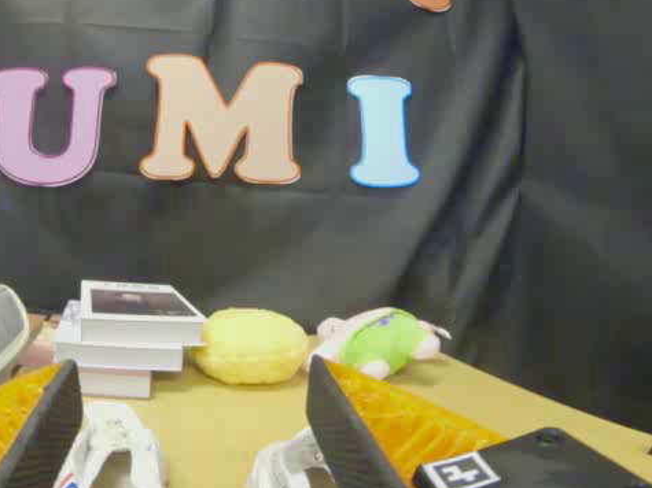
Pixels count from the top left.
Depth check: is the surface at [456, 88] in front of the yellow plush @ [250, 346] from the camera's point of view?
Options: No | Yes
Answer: No
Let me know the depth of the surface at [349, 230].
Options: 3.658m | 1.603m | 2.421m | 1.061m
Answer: 1.061m
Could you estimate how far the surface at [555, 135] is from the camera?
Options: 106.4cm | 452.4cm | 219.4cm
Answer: 106.4cm
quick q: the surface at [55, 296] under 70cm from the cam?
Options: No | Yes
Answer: No
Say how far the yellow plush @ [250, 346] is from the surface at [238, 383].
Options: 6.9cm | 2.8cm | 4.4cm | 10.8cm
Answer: 6.9cm
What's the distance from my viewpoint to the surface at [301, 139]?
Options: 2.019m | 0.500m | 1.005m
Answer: 1.005m
